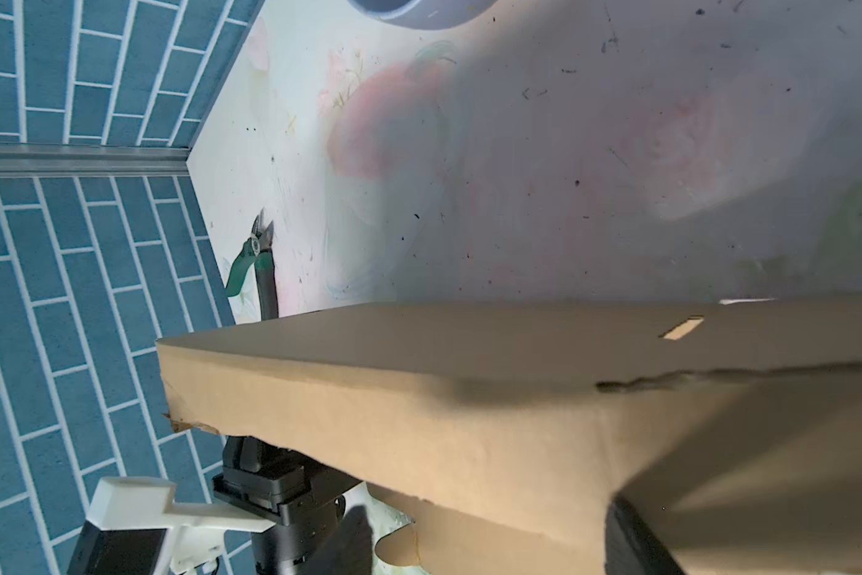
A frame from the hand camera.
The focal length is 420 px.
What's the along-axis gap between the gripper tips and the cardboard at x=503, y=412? Approx. 15 millimeters.
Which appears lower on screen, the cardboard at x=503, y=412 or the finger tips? The finger tips.
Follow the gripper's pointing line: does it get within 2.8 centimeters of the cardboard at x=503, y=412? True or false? true
